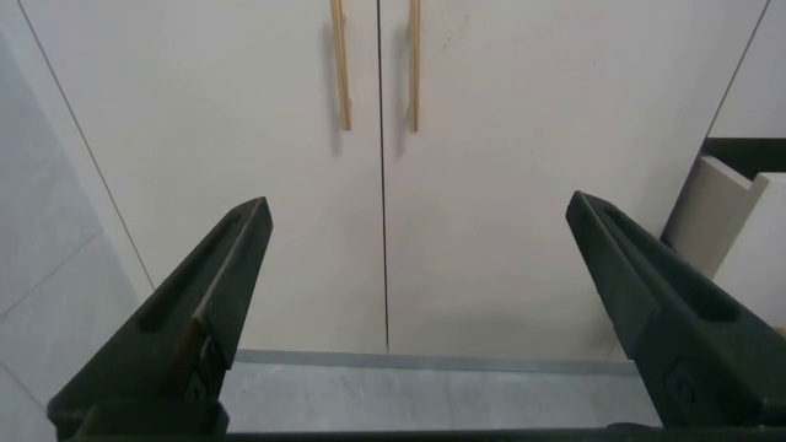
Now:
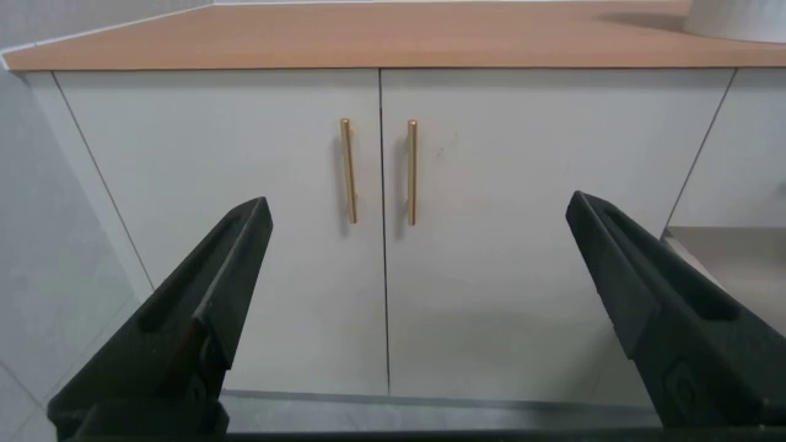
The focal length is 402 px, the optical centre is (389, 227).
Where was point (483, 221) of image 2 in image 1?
[494, 132]
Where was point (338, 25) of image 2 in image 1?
out of view
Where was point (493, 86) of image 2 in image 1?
out of view
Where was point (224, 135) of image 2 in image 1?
[198, 22]
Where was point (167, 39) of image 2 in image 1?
out of view
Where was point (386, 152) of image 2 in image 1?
[384, 42]
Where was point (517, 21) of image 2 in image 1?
out of view
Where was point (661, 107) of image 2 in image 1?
out of view
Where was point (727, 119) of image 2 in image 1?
out of view
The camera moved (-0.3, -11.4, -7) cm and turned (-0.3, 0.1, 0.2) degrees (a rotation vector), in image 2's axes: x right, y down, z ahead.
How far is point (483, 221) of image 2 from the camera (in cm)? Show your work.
In image 1: (494, 132)
Lens distortion: small
With the camera's turn undone = (494, 132) rotated by (0.3, -0.1, -0.2) degrees = (493, 129)
Parallax in y = 129 - 221 = -92 px
Pixels from centre = 129 - 227 = -98 px
Depth = (focal length · move down - pixels from centre · move ahead) / parallax = (402 · (-11.4) - (-98) · (-7)) / (-92) = (-4582.8 - 686) / (-92) = -5268.8 / (-92) = 57.3 cm
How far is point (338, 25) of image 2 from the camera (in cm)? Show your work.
In image 1: out of view, so can't triangulate
Depth ≈ 61.4 cm
